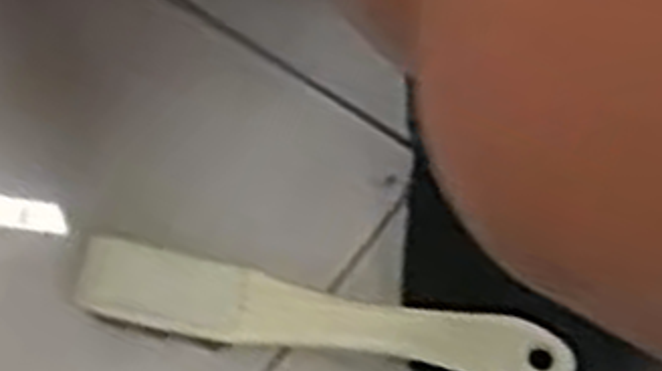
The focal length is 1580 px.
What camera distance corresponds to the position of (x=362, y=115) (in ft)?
1.979

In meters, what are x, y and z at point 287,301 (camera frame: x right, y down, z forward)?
(-0.015, 0.039, 0.538)

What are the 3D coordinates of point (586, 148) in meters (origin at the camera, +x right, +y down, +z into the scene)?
(0.031, -0.005, 0.192)

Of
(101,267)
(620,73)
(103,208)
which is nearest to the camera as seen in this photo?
(620,73)

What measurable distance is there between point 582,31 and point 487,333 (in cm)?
35.5

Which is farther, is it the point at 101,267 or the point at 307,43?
the point at 307,43

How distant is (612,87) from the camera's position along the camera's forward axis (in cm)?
18.4

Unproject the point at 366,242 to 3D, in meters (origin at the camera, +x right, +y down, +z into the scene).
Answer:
(0.013, 0.021, 0.581)

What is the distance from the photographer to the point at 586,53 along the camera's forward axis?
183 mm

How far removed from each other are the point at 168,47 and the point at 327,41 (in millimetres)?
63

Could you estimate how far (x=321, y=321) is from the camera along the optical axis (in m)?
0.537

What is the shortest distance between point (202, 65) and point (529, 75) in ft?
1.431

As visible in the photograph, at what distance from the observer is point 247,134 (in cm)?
60.7

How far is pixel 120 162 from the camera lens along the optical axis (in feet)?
1.981

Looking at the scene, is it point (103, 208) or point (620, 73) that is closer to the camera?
point (620, 73)

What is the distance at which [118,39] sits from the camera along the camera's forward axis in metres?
0.620

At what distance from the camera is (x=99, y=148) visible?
605 mm

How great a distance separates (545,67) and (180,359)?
0.376 meters

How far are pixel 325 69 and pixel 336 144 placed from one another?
0.032 m

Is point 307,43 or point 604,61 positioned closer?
point 604,61

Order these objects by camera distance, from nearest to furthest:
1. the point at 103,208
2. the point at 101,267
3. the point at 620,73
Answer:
the point at 620,73 → the point at 101,267 → the point at 103,208

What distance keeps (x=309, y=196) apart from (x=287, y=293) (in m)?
0.064

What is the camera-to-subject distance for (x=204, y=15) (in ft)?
2.043
